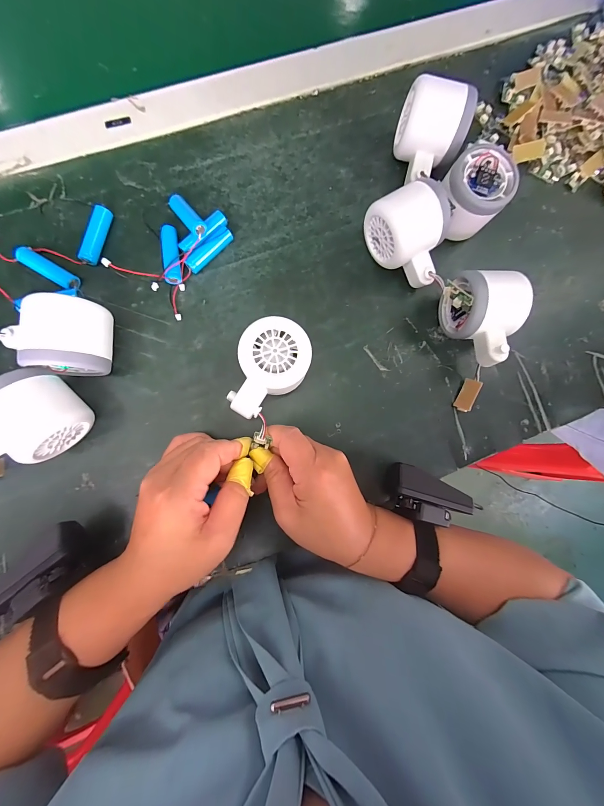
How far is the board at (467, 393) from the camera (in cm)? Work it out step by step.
Opposite edges: (476, 379), (459, 411)
Real size: about 3.5 cm
Size in the image = sqrt((476 - 459)^2 + (411 - 379)^2) = 36 px
Focal length: about 300 px
Depth = focal length * real size / size in the image = 300 * 3.5 / 36 = 29.2 cm
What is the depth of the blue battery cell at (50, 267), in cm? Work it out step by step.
Opposite edges: (15, 249), (79, 289)
Real size: about 6.7 cm
Size in the image = sqrt((79 - 15)^2 + (289 - 249)^2) = 75 px
Depth = focal length * real size / size in the image = 300 * 6.7 / 75 = 26.8 cm
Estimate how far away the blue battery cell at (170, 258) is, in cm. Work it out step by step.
Opposite edges: (166, 224), (174, 284)
Real size: about 5.6 cm
Size in the image = sqrt((174 - 166)^2 + (284 - 224)^2) = 61 px
Depth = focal length * real size / size in the image = 300 * 5.6 / 61 = 27.5 cm
